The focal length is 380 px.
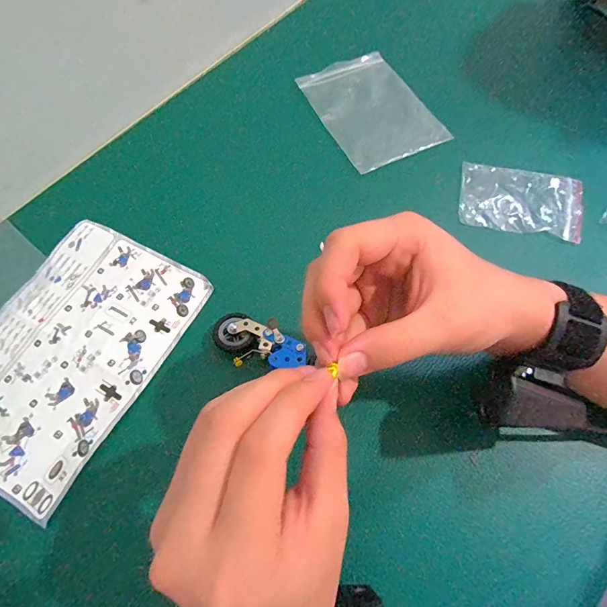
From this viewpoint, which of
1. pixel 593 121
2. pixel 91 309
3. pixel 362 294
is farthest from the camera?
pixel 593 121

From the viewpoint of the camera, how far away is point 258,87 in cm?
46.4

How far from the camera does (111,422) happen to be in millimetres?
305

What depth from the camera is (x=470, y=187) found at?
1.292 ft

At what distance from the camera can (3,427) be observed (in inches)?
12.16

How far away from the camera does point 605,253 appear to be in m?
0.358

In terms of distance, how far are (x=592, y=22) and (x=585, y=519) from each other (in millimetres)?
556

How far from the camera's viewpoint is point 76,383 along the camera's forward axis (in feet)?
1.061

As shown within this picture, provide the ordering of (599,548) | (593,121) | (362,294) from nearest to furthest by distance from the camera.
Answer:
1. (362,294)
2. (599,548)
3. (593,121)

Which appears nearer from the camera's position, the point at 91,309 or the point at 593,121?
the point at 91,309

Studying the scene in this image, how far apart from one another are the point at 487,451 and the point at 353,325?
16.3 centimetres

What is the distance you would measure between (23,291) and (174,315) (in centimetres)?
15.3

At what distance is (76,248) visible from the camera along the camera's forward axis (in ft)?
1.239

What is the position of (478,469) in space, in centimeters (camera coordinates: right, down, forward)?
(13.3, 12.6, 28.8)

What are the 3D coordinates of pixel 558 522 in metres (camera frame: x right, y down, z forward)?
(0.192, 0.164, 0.284)

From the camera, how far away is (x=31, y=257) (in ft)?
1.238

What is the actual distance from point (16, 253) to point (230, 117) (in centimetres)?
27.4

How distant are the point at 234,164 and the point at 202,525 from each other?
374 millimetres

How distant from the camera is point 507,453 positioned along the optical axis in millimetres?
290

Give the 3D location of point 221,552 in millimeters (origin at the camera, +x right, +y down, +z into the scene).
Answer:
(-29, 87, 132)

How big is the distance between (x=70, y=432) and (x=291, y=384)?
23.8 centimetres

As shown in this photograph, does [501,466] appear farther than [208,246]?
No
